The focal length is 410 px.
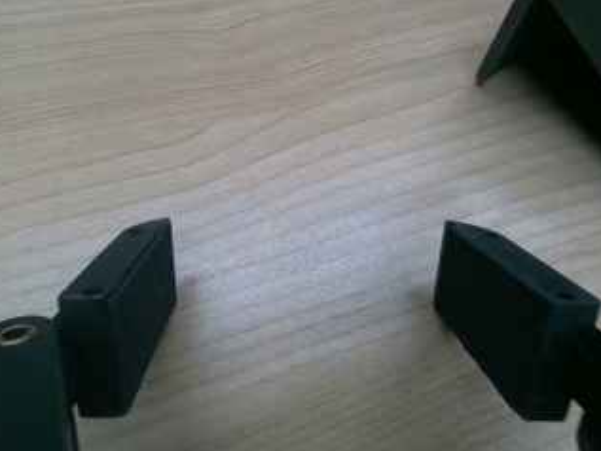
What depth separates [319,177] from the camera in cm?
12.7

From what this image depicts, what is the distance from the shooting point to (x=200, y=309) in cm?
10.4

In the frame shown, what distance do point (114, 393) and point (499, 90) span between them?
0.150m

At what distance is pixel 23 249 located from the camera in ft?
0.352

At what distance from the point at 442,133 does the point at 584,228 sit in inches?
1.92

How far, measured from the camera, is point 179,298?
10.6 centimetres

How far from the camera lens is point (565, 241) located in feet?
0.399

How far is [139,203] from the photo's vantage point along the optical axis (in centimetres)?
11.8

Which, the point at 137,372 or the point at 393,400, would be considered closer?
the point at 137,372

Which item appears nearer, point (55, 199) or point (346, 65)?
point (55, 199)

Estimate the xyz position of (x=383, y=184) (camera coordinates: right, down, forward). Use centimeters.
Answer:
(2.5, -1.2, 12.7)

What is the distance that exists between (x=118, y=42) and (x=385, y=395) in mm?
149

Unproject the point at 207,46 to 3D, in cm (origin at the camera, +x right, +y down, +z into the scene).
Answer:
(-3.5, -6.7, 15.2)

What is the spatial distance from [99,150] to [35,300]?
0.050 meters

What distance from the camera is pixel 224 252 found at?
0.113 m

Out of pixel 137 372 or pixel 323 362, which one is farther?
pixel 323 362

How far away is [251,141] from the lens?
0.131m

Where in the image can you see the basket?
[594, 55]
